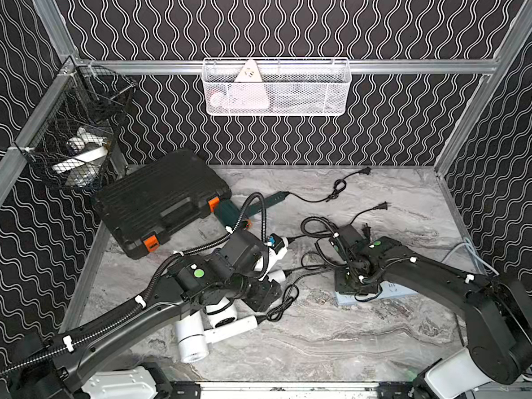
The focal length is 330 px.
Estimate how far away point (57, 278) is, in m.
0.90
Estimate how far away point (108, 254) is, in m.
1.01
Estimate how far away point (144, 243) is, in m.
0.96
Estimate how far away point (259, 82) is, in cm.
91.9
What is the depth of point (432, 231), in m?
1.06
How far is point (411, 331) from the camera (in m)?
0.86
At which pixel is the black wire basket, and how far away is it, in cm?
(71, 145), 85.4 cm
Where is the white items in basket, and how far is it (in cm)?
(89, 151), 77.7 cm
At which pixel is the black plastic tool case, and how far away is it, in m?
(142, 207), 1.024 m
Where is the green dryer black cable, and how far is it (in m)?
(339, 185), 1.174 m
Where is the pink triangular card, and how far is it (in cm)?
(248, 91), 87.4 cm
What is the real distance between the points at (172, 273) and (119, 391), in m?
0.22
